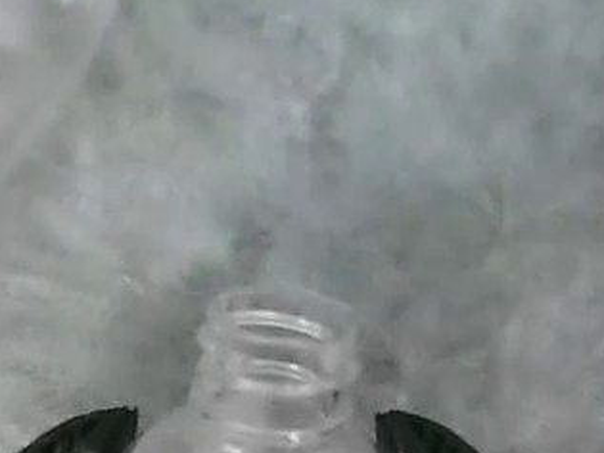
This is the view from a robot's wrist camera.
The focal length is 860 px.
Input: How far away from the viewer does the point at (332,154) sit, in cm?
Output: Approximately 12.0 cm.
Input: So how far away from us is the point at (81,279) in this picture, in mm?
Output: Estimated at 123 mm.
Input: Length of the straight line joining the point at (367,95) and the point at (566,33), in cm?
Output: They're about 2.7 cm apart.
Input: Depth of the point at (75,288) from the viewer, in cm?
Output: Roughly 12.3 cm from the viewpoint.
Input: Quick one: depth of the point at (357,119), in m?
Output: Around 0.118 m.
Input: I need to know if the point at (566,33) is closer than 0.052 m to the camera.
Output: nope
